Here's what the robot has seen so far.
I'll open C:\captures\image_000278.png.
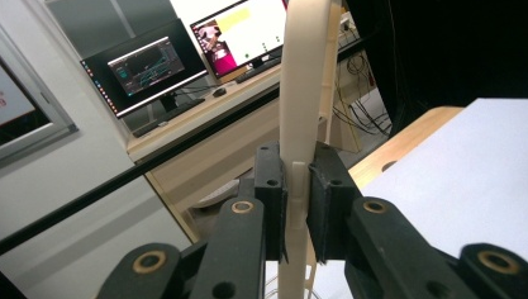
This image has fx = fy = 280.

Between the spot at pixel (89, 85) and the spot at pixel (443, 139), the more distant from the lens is the spot at pixel (89, 85).
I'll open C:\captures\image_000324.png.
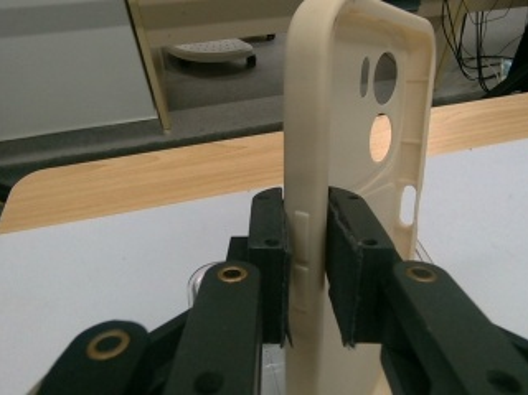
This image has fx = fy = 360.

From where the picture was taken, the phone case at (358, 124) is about fifteen centimetres away.
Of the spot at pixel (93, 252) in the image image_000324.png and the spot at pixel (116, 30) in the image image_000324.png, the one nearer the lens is the spot at pixel (93, 252) in the image image_000324.png.
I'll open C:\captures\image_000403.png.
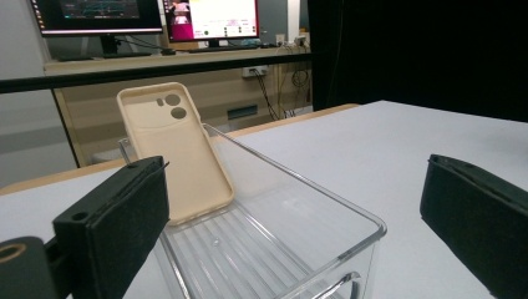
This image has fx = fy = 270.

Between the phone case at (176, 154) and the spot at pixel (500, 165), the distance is forty-one centimetres.
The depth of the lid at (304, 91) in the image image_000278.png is eight centimetres.
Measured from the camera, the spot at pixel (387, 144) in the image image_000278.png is sixty-one centimetres away.
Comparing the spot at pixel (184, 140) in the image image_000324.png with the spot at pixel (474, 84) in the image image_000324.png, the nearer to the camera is the spot at pixel (184, 140) in the image image_000324.png.
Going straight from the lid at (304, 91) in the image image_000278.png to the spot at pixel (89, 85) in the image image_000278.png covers one hundred fifty-nine centimetres.
